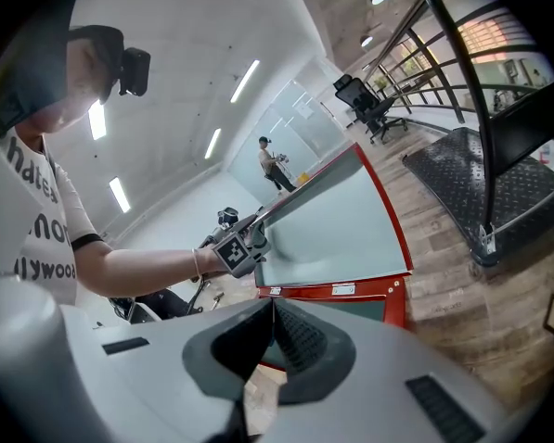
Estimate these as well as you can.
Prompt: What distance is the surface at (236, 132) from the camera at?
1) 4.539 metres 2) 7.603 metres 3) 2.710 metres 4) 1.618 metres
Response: 1) 4.539 metres

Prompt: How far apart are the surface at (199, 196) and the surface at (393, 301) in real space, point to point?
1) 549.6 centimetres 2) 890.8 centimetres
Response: 1) 549.6 centimetres

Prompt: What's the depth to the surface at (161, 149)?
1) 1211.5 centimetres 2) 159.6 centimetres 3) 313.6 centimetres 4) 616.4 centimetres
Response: 3) 313.6 centimetres

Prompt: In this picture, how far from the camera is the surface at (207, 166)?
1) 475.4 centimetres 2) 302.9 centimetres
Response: 1) 475.4 centimetres

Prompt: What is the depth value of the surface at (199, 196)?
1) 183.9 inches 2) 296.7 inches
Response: 1) 183.9 inches

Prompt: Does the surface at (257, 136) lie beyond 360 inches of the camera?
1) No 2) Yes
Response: 1) No

